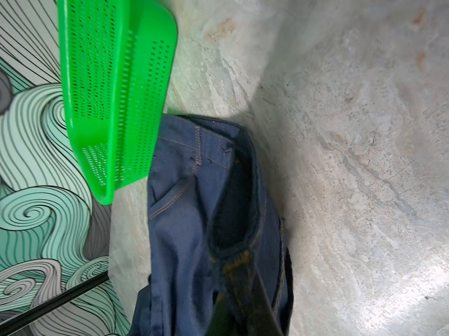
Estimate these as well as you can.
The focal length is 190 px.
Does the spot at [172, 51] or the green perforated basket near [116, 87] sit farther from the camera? Farther: the spot at [172, 51]
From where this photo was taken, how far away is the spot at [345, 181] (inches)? It's roughly 6.8 in from the lens.
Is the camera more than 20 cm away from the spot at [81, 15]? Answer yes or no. yes
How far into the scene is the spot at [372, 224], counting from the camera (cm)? It's about 16.2 cm away.
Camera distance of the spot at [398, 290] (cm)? The camera is 15.7 cm from the spot at [398, 290].
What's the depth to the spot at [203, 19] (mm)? Depth: 265 mm.
